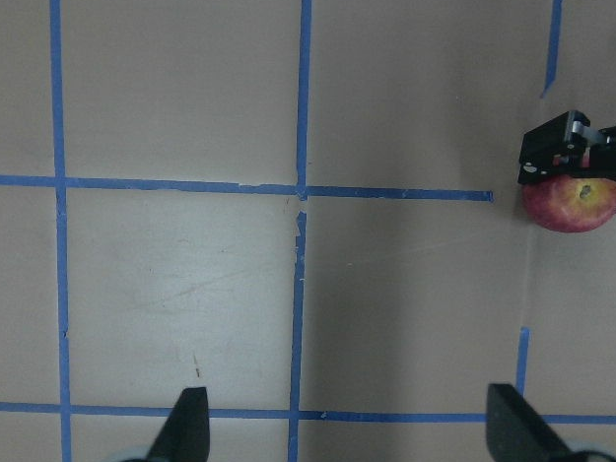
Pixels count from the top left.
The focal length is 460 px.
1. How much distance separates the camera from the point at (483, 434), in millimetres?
Around 495 millimetres.
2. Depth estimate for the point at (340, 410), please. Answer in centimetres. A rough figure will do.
Around 49 centimetres.
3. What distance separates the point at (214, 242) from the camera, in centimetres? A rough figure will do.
Around 47 centimetres.
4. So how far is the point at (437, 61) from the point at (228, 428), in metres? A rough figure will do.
Around 0.43 metres.
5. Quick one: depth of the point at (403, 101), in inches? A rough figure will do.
Around 18 inches.
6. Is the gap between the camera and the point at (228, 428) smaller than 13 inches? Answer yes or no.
No.
